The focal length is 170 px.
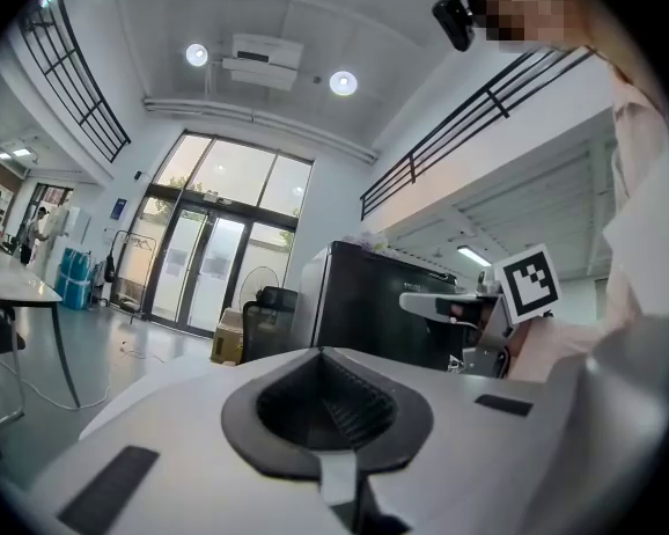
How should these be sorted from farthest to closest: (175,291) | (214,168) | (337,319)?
(214,168), (175,291), (337,319)

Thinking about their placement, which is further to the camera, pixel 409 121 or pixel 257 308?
pixel 409 121

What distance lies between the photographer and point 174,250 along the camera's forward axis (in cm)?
264.9

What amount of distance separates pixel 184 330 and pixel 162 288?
0.926 m

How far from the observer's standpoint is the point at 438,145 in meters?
1.995

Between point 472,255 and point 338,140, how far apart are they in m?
3.869

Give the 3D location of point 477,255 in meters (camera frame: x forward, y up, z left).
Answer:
(2.820, 0.218, -2.694)

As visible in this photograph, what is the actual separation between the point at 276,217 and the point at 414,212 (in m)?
2.665

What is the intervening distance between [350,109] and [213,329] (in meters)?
5.930

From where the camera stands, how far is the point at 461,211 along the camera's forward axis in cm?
216.9

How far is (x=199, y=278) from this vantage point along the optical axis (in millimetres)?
2814

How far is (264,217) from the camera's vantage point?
3.386m

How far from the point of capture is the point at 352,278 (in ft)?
1.264

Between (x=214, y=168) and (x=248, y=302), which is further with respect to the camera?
(x=214, y=168)

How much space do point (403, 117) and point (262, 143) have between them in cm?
333.9

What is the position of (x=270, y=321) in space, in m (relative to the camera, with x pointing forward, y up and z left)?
(1.236, -0.410, 0.481)

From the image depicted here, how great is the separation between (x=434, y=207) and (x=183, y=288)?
430.3cm

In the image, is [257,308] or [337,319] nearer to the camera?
[337,319]

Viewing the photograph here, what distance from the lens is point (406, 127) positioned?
2.946 meters

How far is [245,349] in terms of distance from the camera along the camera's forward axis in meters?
1.088

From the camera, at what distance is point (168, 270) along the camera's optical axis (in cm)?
256.4

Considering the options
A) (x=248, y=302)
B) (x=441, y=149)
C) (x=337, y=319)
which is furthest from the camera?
(x=441, y=149)

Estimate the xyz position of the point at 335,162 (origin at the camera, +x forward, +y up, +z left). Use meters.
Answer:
(4.014, 2.644, -0.044)
